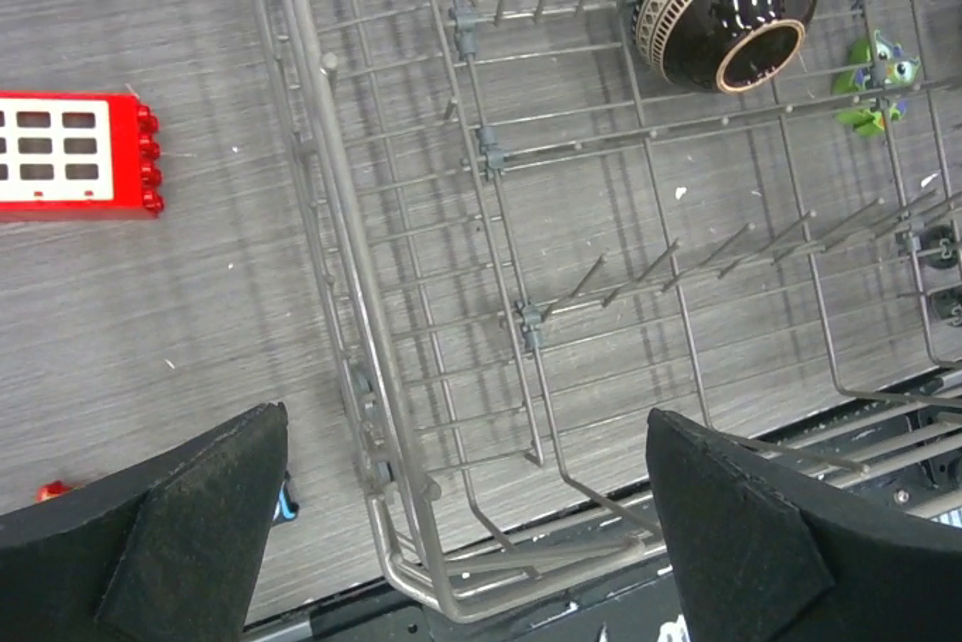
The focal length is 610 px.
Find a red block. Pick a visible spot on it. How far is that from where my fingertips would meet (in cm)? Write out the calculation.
Where the fingertips would meet: pixel (464, 415), depth ≈ 14.9 cm
Red block: pixel (50, 154), depth ≈ 32.5 cm
Ahead = object depth - fingertip depth = 32.5 - 14.9 = 17.6 cm
Right of the fingertips ≈ -22.7 cm
Down from the fingertips ≈ -11.9 cm
Straight-line distance = √(ahead² + right² + down²) = √(17.6² + (-22.7)² + (-11.9)²) = 31.1 cm
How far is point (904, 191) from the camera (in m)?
0.49
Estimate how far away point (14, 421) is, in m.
0.35
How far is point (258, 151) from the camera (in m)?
0.38
